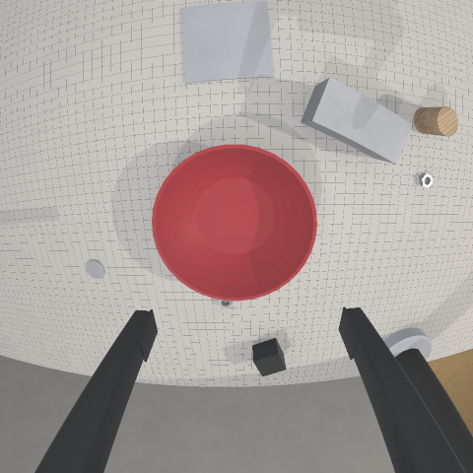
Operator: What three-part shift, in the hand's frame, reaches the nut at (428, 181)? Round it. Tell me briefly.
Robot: Move 19cm right, 3cm up and 16cm forward.
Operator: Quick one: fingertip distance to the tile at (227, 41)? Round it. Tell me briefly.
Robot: My estimate: 22cm.
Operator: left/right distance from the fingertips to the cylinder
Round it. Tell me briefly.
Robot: It's 16cm right.
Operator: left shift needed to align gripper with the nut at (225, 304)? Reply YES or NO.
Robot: YES
